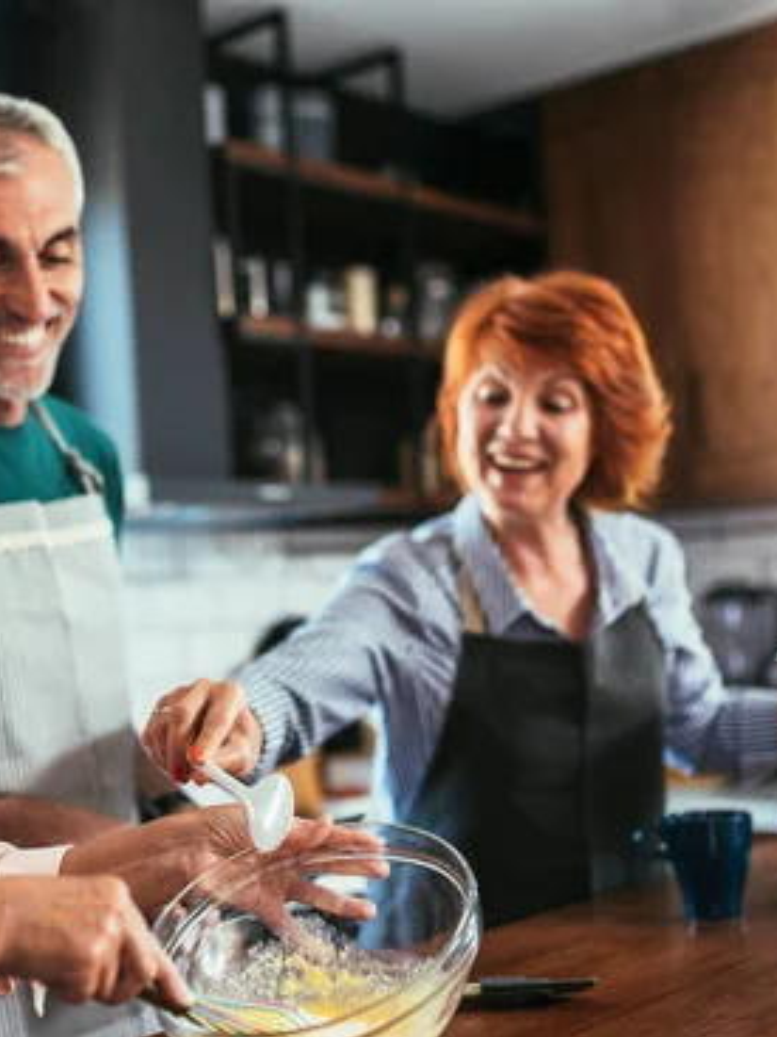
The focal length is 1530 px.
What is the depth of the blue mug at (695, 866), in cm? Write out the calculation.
Edges: (633, 840), (752, 840)
Actual size across the line of sight ≈ 13.7 cm
Apparent size = 752 − 633 = 119 px
Depth = focal length × actual size ÷ apparent size = 1530 × 13.7 ÷ 119 = 176.1 cm
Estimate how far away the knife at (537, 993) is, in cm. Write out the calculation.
Edges: (463, 989), (591, 989)
Actual size across the line of sight ≈ 12.2 cm
Apparent size = 591 − 463 = 128 px
Depth = focal length × actual size ÷ apparent size = 1530 × 12.2 ÷ 128 = 145.8 cm
